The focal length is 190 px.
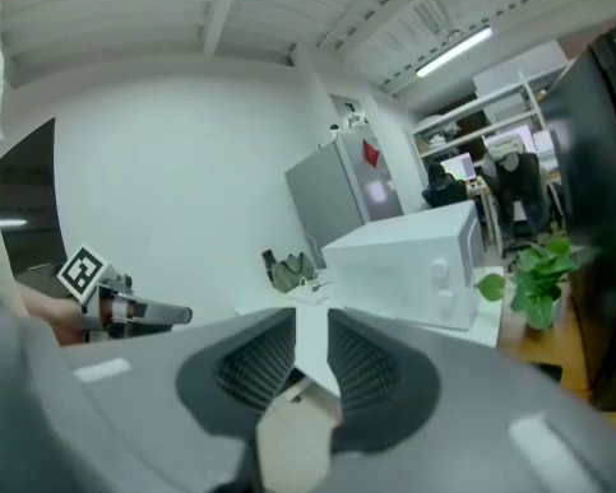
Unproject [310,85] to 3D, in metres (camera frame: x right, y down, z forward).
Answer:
(0.025, -1.557, 1.492)

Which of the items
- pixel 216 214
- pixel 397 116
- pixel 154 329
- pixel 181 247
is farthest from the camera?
pixel 397 116

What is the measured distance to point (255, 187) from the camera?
125.8 centimetres

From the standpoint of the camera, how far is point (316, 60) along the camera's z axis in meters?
1.42

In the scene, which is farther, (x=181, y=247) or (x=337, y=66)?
(x=337, y=66)

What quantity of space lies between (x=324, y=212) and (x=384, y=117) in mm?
2326

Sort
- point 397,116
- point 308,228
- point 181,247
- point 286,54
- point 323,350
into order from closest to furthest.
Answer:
point 323,350
point 181,247
point 308,228
point 286,54
point 397,116

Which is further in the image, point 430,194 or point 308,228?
point 430,194

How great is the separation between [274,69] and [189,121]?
3.448 feet

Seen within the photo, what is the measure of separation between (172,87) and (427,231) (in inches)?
68.75

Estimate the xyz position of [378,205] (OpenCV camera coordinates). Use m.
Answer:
(0.404, -0.228, 1.047)

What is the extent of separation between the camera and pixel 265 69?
4.344 feet

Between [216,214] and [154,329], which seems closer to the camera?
[154,329]

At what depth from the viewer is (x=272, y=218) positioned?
51.74 inches

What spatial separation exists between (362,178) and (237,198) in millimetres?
793

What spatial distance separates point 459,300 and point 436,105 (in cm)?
459.3

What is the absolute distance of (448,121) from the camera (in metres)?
2.42

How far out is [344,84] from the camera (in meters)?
1.60

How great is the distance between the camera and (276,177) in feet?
4.40

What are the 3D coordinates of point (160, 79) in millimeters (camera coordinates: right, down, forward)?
(-1091, -1166, 867)

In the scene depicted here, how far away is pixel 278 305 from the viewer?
0.98 metres

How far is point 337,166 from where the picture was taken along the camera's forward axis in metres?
0.99

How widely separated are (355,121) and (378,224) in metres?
1.43
